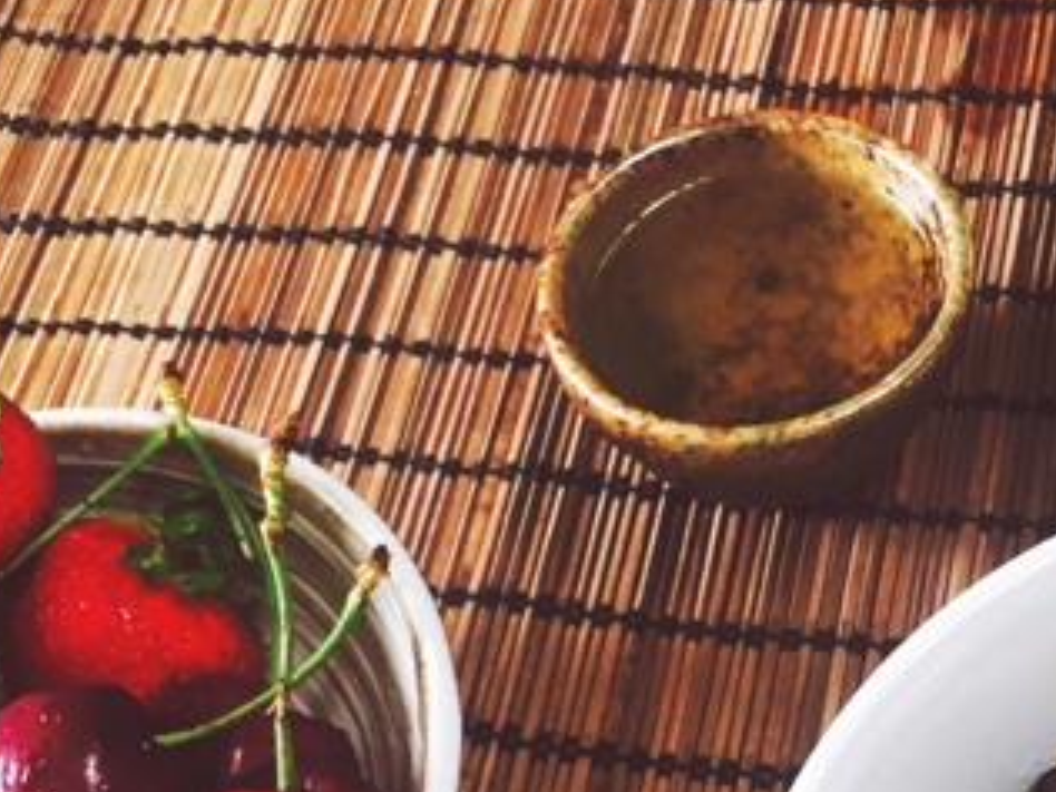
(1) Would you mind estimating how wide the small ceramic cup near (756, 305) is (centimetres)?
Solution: 7.0
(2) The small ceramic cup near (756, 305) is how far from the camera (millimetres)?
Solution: 496
